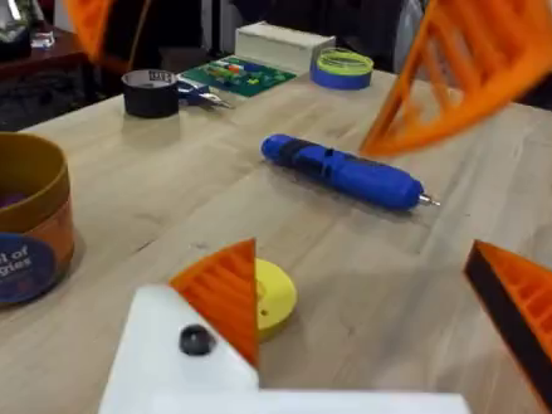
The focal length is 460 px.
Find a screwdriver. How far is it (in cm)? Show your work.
Position in the image: (364, 178)
Edges: (262, 148), (439, 202)
Apparent span = √((439 - 262)² + (202 - 148)²) = 185 px
Real span ≈ 22.7 cm
Depth = focal length × real span / apparent span = 460 × 22.7 / 185 = 56.4 cm
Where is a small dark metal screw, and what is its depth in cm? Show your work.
Position in the image: (196, 344)
Edges: (180, 340), (214, 340)
Apparent span = 214 - 180 = 34 px
Real span ≈ 1.1 cm
Depth = focal length × real span / apparent span = 460 × 1.1 / 34 = 14.9 cm
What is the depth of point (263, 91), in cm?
83.8
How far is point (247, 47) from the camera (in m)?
1.030
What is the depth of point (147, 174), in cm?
57.4
